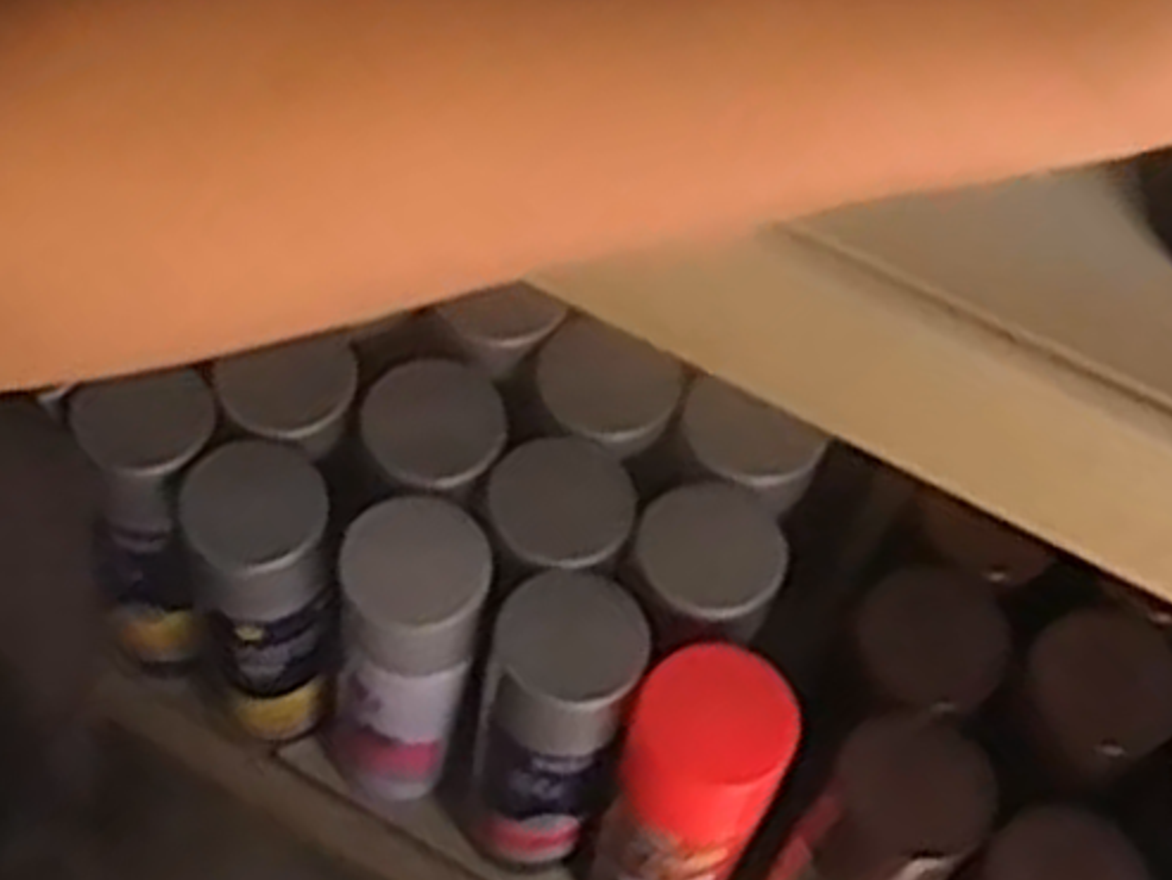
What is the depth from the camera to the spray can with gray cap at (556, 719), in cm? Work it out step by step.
Opposite edges: (597, 574), (491, 858)
Real size across the view ≈ 13.4 cm
Apparent size = √((597 - 491)² + (858 - 574)²) = 303 px
Focal length ≈ 1810 px
Depth = focal length · real size / apparent size = 1810 · 13.4 / 303 = 80.0 cm
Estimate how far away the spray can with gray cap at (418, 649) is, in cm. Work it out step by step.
Opposite edges: (420, 495), (397, 803)
Real size across the view ≈ 13.9 cm
Apparent size = √((420 - 397)² + (803 - 495)²) = 309 px
Depth = focal length · real size / apparent size = 1810 · 13.9 / 309 = 81.4 cm
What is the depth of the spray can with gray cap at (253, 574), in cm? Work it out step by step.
Opposite edges: (259, 439), (268, 744)
Real size across the view ≈ 14.1 cm
Apparent size = √((268 - 259)² + (744 - 439)²) = 305 px
Depth = focal length · real size / apparent size = 1810 · 14.1 / 305 = 83.7 cm
